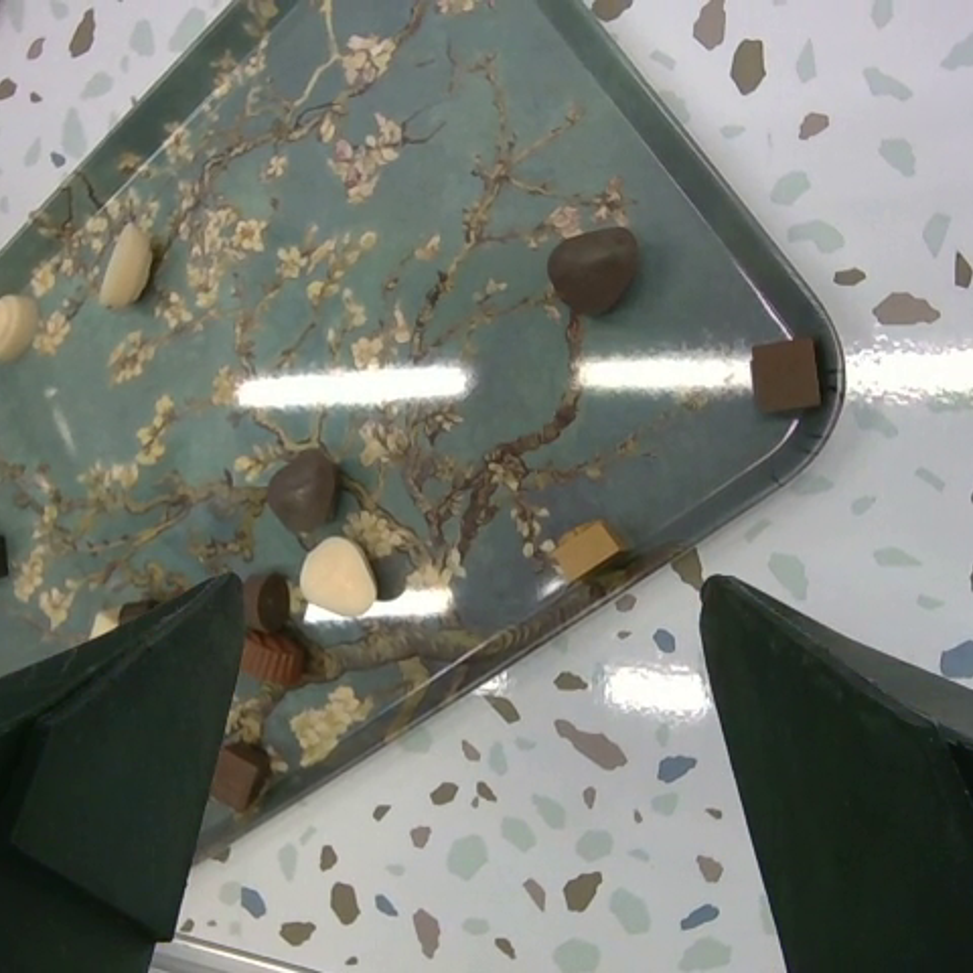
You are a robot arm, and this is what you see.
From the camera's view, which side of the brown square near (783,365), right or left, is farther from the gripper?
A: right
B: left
A

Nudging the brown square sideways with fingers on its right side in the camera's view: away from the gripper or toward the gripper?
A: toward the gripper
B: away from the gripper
A

